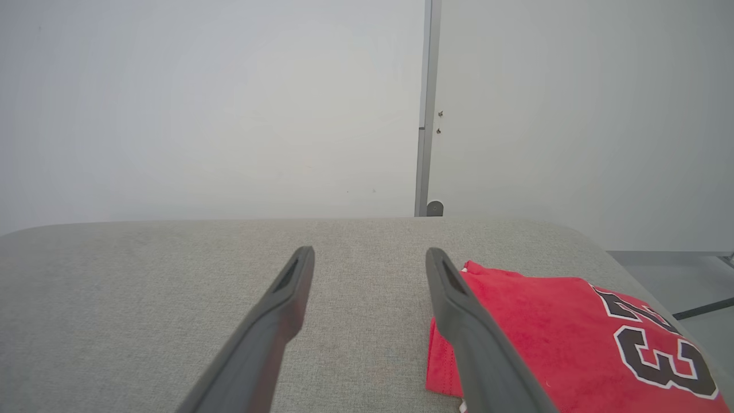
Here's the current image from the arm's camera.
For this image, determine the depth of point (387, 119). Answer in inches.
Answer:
24.0
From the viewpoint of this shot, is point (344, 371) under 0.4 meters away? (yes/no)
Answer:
Yes.
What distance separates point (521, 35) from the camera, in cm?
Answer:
57.3
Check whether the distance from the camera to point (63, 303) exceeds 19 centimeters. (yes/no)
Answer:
Yes.
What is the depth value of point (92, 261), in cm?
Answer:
37.8
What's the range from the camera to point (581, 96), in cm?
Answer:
62.3
